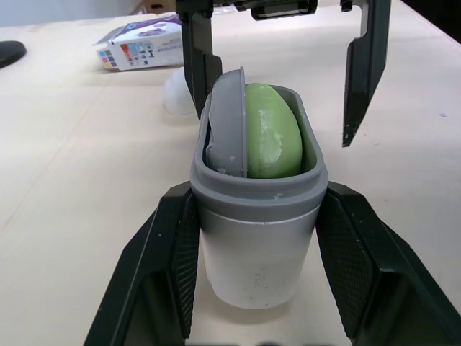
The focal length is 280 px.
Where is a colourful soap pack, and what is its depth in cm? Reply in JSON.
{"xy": [140, 50], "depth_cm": 31.2}
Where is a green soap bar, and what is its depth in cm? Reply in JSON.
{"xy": [274, 137], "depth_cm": 8.5}
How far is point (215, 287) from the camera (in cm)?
11.4
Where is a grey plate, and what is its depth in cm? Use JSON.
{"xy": [227, 122], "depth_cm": 8.6}
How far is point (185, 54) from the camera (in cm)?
14.9
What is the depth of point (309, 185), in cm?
7.7
